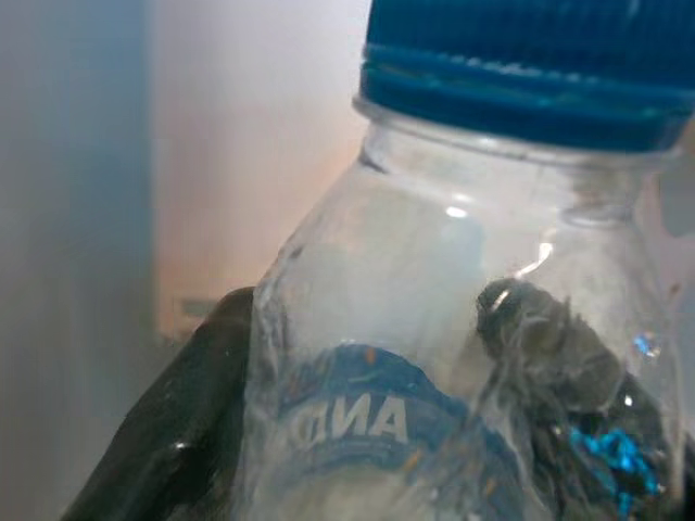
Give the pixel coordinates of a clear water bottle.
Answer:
(456, 327)

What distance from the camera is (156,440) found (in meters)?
0.058

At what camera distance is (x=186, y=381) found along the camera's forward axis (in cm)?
6.5

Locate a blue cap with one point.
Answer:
(532, 65)

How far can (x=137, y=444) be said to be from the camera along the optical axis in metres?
0.058
